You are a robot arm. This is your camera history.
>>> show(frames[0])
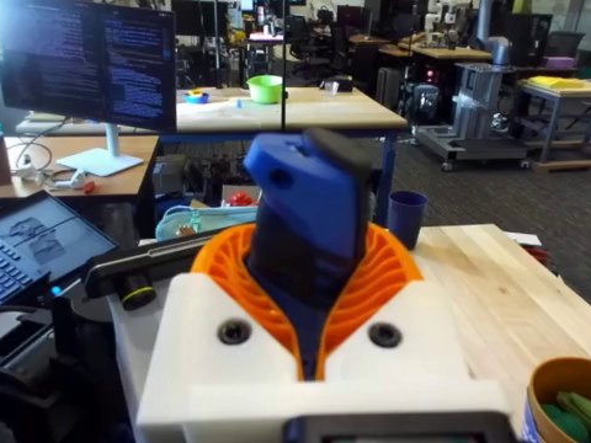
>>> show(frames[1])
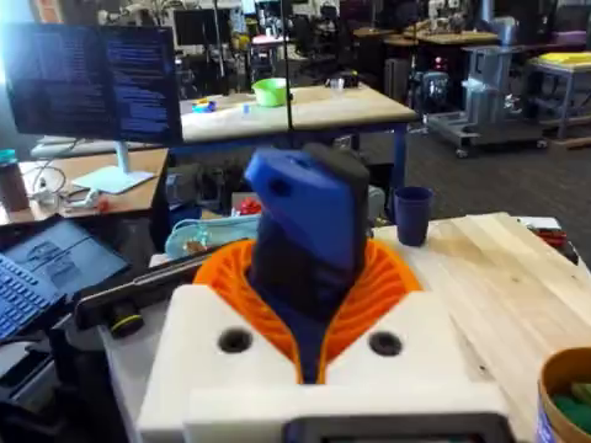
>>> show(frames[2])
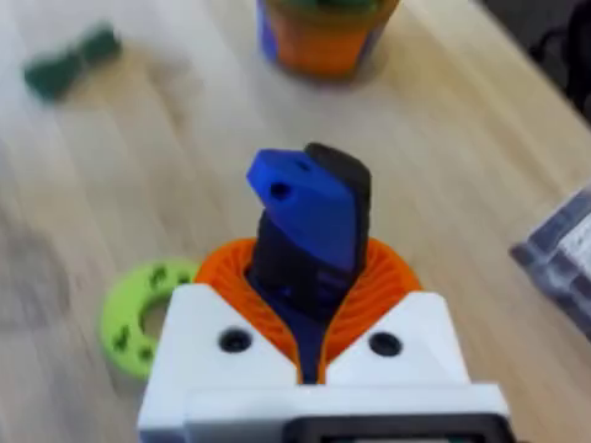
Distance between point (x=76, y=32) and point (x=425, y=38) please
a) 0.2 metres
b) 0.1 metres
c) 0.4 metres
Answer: c
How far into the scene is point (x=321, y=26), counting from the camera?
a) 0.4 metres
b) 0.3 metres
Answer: a
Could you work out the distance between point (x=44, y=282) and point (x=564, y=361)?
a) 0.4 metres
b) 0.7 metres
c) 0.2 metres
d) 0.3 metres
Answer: a
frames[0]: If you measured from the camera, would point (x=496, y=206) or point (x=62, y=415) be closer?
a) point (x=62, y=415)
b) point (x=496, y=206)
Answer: a
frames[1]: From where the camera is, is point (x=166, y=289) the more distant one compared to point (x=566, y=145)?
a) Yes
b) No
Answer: b
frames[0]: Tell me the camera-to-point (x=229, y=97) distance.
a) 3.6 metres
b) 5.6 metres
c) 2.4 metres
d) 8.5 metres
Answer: c
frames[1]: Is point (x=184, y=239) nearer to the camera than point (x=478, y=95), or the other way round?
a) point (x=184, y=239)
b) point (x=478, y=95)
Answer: a
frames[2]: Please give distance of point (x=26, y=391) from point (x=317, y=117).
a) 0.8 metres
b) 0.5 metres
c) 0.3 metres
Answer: c
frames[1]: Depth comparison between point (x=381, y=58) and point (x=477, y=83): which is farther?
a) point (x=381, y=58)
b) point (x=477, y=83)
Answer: a
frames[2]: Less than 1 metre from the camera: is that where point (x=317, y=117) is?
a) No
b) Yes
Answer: b
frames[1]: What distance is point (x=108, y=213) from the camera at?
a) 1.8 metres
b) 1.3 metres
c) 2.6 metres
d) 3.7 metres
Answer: b
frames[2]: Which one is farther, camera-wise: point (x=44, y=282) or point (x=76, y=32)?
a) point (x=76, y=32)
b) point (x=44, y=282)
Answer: a
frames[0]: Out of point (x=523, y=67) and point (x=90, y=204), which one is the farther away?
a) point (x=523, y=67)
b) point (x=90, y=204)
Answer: a
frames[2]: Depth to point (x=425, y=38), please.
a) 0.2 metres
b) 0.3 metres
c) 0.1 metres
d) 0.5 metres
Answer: d
